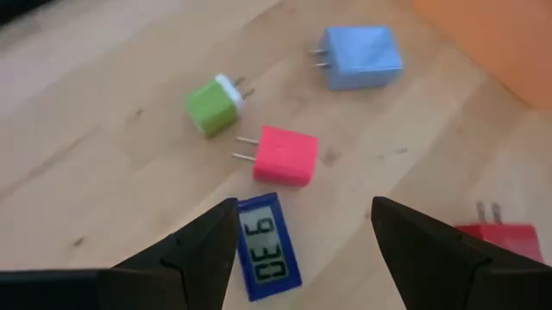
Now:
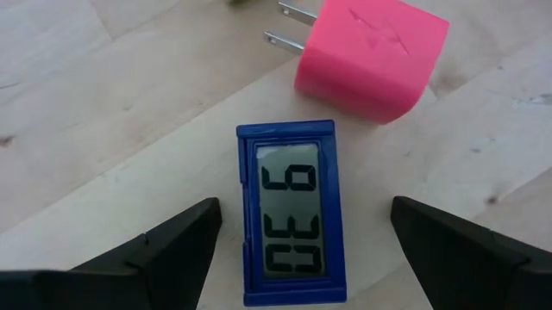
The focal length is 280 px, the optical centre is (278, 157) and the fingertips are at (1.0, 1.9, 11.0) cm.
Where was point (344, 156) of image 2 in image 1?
[286, 209]
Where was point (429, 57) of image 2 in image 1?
[311, 156]
